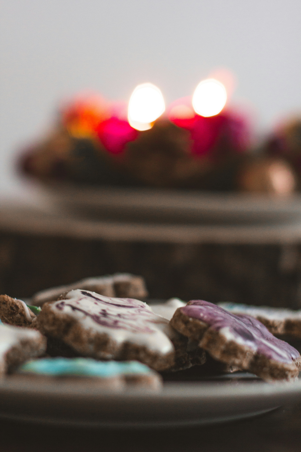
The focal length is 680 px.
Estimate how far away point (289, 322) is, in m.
0.359
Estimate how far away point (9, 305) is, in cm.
30.3
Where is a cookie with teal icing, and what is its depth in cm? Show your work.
Position in the image: (92, 371)
Edges: (20, 367), (160, 376)
Span in the image = sqrt((160 - 20)^2 + (376 - 367)^2) = 140 px
Physical span: about 4.9 cm
Distance from the camera = focal length * physical span / span in the image = 680 * 4.9 / 140 = 23.8 cm
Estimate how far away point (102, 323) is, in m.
0.273
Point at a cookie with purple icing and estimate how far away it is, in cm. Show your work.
Position in the image: (114, 330)
Edges: (41, 311), (203, 355)
Span in the image = sqrt((203 - 41)^2 + (355 - 311)^2) = 168 px
Physical span: about 6.7 cm
Distance from the camera = focal length * physical span / span in the image = 680 * 6.7 / 168 = 27.1 cm
